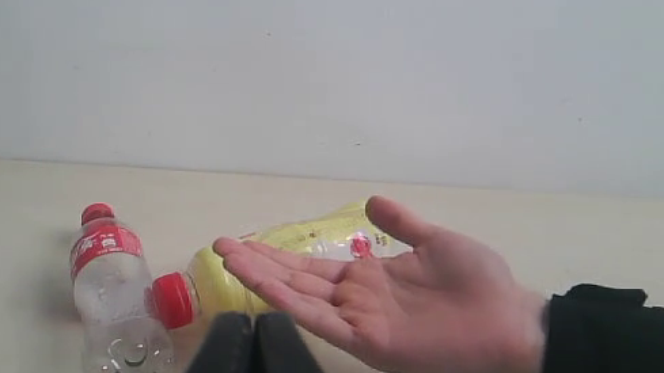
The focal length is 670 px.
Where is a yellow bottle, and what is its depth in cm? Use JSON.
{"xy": [204, 290], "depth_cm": 50.7}
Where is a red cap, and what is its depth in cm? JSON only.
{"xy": [174, 303], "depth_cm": 49.9}
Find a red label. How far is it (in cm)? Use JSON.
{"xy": [105, 239], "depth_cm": 54.1}
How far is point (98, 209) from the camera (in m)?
0.631
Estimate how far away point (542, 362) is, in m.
0.329
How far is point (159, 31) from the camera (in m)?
0.720
